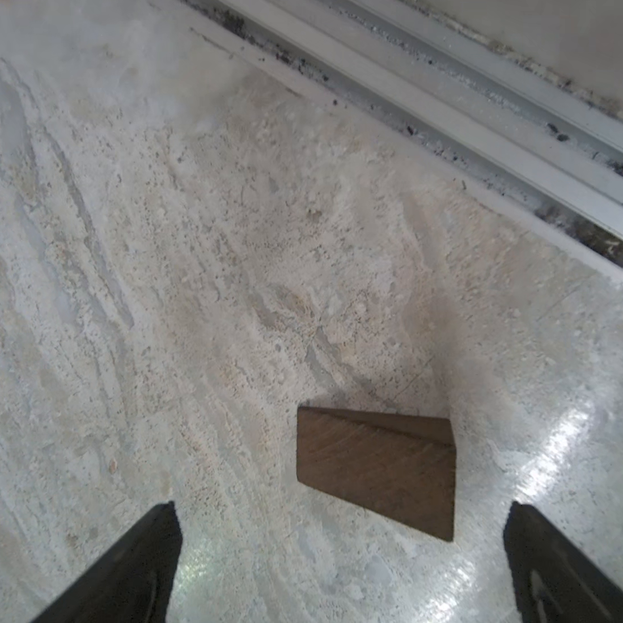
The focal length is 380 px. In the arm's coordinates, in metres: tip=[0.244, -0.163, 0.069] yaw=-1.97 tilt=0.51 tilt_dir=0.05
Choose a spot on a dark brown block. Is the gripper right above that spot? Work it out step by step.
Dark brown block: pixel (373, 458)
Where the gripper would land: (364, 461)
Error right in the image ≈ 0.004 m
Error up in the image ≈ 0.002 m
Image right, in the arm's axes = (cos(yaw), sin(yaw)) = (cos(-1.97), sin(-1.97)) = (-0.389, -0.921)
Image up, in the arm's axes = (-sin(yaw), cos(yaw)) = (0.921, -0.389)
Move = error right × image right + error up × image up = 0.004 × (-0.389, -0.921) + 0.002 × (0.921, -0.389) = (0.000, -0.004) m
New position = tip + move = (0.244, -0.163) + (0.000, -0.004) = (0.244, -0.167) m
Distance to move = √(0.000² + (-0.004)²) = 0.004 m
Lined up (within 0.02 m)? 0.004 < 0.02, so yes
